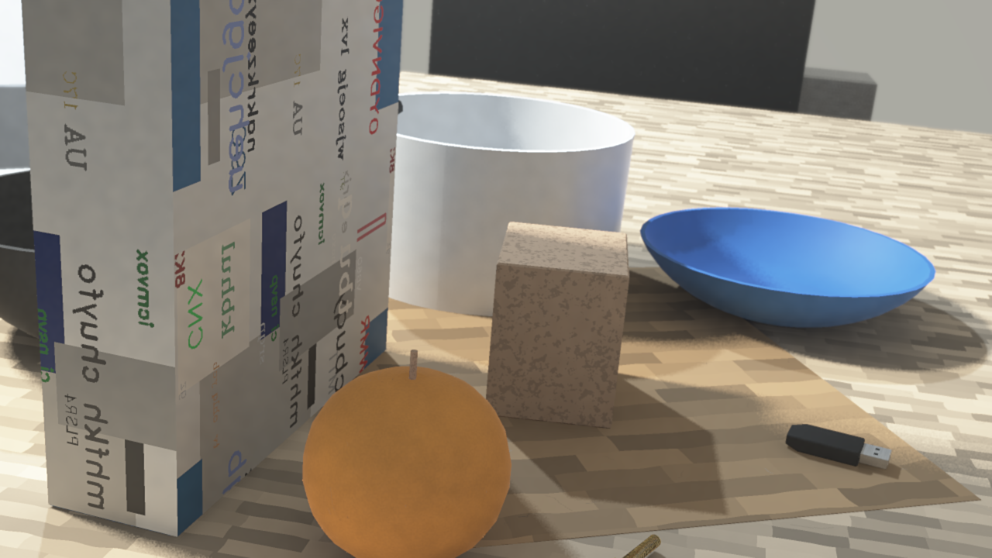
Let's figure out how wide the box at column 558, row 324 is. (in inches)
Answer: 2.3
How long would the box at column 558, row 324 be if I held it up to a ruler? (in inches)
Answer: 3.7
The plug vs the bowl at column 785, row 265, which is nearer the lens?
Answer: plug
